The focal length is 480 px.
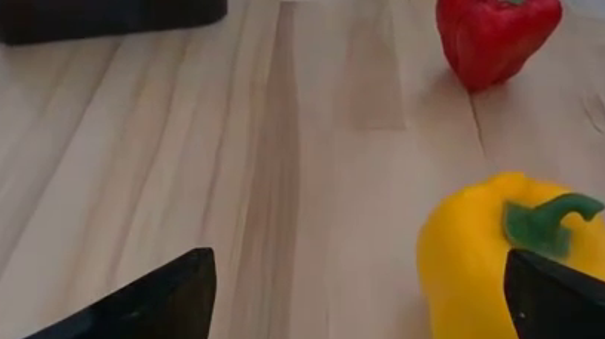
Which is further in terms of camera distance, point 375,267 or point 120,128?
point 120,128

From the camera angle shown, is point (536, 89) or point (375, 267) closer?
point (375, 267)

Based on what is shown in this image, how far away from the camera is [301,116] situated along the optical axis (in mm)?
315

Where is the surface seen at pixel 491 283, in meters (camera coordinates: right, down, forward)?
(0.063, 0.038, 0.154)

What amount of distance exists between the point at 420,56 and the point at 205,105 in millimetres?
161

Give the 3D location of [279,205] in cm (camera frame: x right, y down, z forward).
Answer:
(-1.2, 2.0, 26.7)

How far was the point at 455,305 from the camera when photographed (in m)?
0.166

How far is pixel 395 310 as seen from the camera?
0.736ft

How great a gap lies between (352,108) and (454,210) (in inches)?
6.20

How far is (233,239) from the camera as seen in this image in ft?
0.831

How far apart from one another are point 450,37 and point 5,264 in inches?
11.23

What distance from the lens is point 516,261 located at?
0.101 metres

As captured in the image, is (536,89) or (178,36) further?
(178,36)

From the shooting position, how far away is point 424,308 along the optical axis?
0.736 feet

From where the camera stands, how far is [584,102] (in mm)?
320

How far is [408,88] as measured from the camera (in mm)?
332

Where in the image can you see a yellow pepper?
(498, 276)
